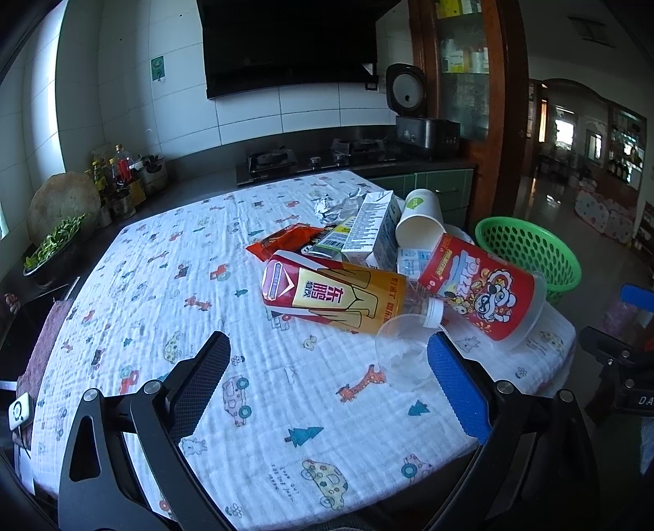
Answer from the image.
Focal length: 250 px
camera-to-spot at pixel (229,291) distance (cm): 33.1
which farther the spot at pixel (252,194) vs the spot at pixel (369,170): spot at pixel (369,170)
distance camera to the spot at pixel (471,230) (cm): 125.6
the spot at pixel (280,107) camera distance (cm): 110.3
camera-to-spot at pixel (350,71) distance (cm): 105.5
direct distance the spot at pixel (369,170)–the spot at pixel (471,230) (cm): 75.3
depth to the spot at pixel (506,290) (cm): 17.9
